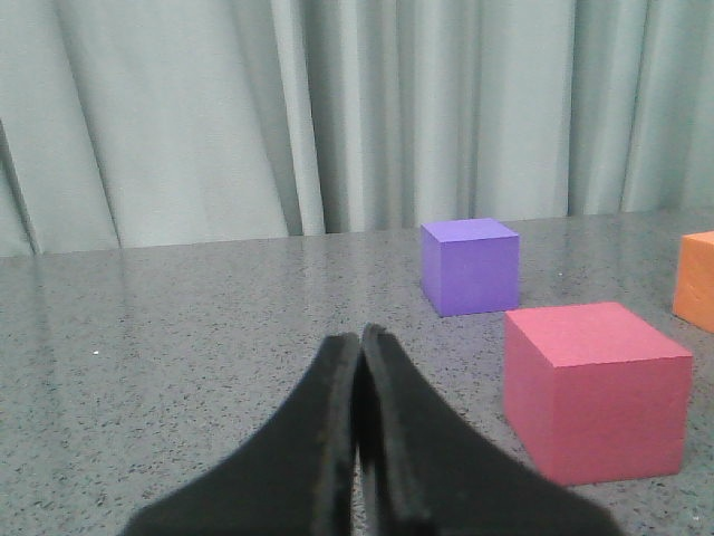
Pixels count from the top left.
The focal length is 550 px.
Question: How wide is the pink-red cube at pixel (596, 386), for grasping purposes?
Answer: 3in

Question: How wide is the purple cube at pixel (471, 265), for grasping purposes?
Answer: 3in

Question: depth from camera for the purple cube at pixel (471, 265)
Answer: 16in

